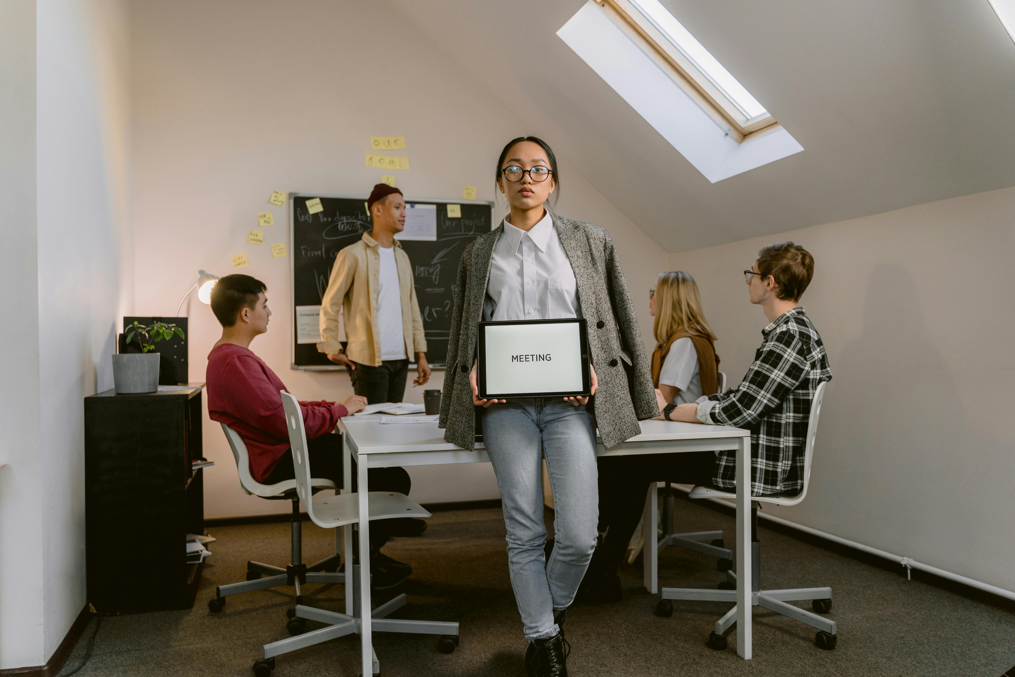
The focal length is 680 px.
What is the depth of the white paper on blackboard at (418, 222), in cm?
404.7
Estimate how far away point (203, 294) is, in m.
3.295
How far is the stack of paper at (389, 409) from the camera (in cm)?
268.4
